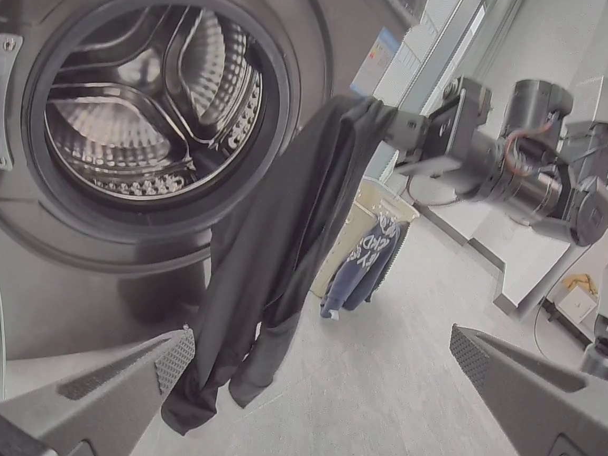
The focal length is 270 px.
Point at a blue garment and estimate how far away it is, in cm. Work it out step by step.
Pixel: (360, 272)
Edges: (330, 317), (396, 221)
Apparent size = sqrt((396 - 330)^2 + (317 - 221)^2) = 116 px
Real size ≈ 34.0 cm
Depth = focal length * real size / apparent size = 270 * 34.0 / 116 = 79.1 cm
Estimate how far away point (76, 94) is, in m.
0.39
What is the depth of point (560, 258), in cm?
129.7
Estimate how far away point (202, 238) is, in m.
0.42
